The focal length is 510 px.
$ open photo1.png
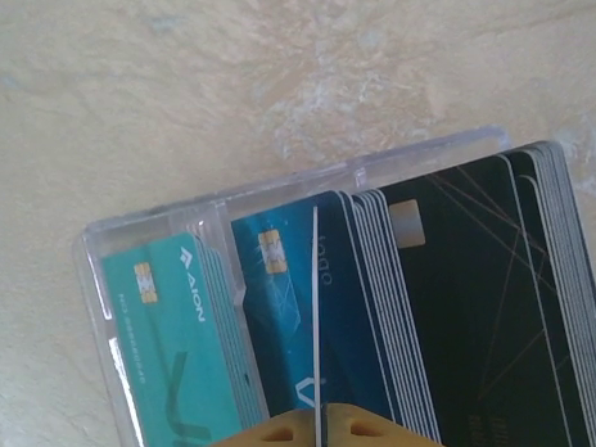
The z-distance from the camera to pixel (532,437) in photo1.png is 104 mm.
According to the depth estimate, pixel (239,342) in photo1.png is 122 mm from the camera.
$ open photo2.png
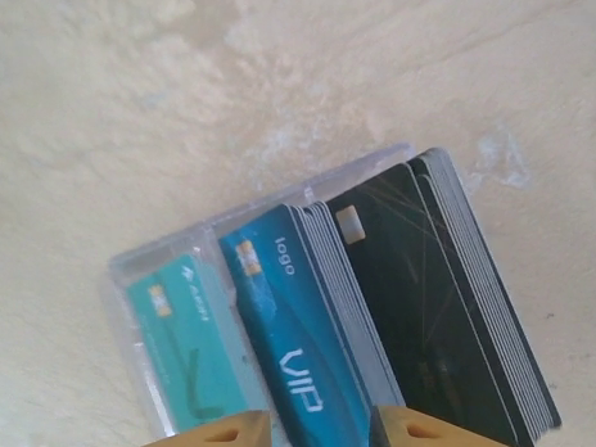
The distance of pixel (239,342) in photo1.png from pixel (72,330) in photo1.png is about 73 mm.
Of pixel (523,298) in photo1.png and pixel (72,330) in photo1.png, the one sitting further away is pixel (72,330) in photo1.png.
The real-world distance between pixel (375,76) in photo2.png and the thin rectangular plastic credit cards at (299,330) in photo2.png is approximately 125 mm.
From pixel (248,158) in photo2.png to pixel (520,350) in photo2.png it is 131 mm.
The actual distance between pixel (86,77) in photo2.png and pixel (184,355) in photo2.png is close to 124 mm.
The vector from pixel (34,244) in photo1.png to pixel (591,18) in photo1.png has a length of 211 mm.
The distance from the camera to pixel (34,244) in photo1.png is 165 mm.
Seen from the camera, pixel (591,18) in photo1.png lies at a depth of 185 mm.
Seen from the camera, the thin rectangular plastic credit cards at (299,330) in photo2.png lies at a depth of 154 mm.
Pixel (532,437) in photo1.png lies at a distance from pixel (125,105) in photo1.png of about 151 mm.
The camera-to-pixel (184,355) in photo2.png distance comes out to 170 mm.
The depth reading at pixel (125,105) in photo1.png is 169 mm.
